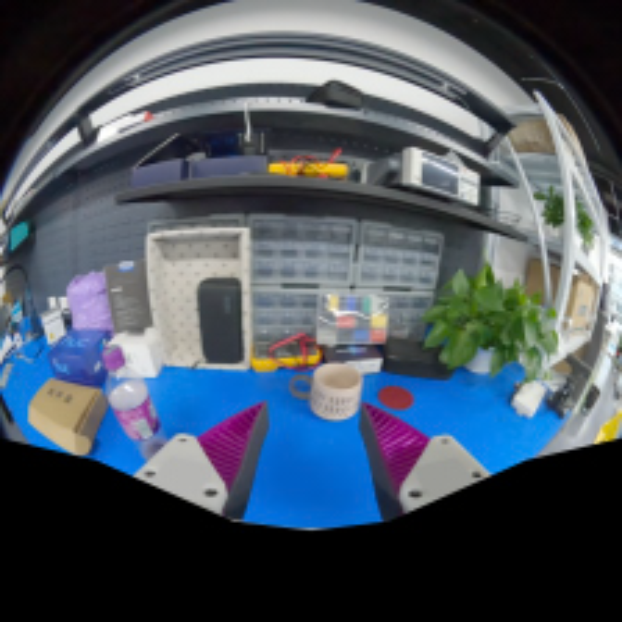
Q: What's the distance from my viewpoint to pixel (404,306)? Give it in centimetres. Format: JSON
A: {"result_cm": 70.5}
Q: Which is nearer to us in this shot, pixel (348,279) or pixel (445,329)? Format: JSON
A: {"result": "pixel (445,329)"}
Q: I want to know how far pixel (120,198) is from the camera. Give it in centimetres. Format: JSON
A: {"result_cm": 36.7}
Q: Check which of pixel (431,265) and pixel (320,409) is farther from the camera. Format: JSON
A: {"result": "pixel (431,265)"}
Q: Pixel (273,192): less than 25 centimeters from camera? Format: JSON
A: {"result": false}
